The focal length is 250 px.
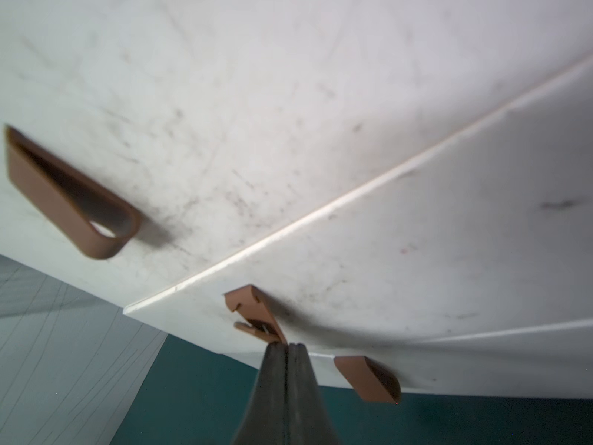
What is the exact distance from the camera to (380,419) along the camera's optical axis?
0.171 meters

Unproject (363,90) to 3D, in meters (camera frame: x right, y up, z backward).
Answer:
(0.011, 0.020, -0.041)

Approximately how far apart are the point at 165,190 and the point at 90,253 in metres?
0.035

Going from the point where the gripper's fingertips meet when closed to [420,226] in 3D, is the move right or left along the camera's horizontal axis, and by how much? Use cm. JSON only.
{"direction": "right", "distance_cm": 3.4}

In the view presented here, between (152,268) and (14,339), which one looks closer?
(152,268)

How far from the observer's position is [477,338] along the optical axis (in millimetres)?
97

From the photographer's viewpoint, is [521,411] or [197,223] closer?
[197,223]

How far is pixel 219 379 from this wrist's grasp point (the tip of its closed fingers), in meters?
0.261

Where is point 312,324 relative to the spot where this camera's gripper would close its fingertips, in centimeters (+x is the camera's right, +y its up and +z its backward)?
(1.4, 0.6, -1.9)

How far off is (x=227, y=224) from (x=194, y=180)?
17 millimetres

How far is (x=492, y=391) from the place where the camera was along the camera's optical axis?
0.137 meters

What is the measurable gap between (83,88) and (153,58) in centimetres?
2.1

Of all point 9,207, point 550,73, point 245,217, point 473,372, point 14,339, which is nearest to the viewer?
point 550,73

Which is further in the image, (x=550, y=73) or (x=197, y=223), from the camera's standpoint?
(x=197, y=223)

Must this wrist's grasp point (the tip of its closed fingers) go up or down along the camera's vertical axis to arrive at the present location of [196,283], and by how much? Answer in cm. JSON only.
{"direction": "up", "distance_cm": 2.5}

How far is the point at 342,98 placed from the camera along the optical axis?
0.138 ft

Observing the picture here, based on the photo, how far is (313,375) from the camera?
0.077 meters

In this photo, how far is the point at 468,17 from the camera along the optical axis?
0.034 meters

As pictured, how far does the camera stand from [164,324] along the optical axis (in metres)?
0.167

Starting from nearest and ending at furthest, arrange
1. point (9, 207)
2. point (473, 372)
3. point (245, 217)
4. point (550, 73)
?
1. point (550, 73)
2. point (245, 217)
3. point (9, 207)
4. point (473, 372)

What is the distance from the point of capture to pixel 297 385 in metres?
0.072

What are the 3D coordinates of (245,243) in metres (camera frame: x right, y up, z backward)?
(-0.017, -0.006, -0.079)

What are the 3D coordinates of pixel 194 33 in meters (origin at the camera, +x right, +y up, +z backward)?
(-0.016, 0.028, -0.038)

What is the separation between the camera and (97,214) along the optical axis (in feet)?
0.249

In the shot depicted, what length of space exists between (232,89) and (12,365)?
0.640 metres

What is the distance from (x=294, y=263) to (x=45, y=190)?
0.075 meters

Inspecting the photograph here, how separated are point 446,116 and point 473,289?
0.051 m
